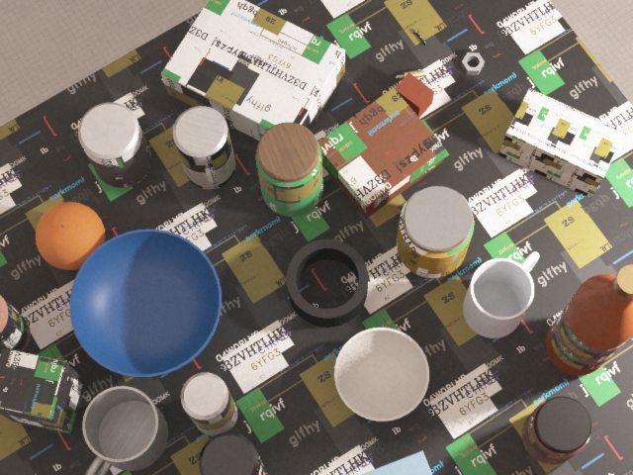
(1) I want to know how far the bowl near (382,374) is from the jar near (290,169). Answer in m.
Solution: 0.3
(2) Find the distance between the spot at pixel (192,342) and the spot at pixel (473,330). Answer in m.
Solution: 0.3
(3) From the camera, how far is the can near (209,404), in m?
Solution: 1.4
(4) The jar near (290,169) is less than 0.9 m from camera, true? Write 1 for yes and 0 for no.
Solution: 0
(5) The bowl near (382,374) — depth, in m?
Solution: 1.5
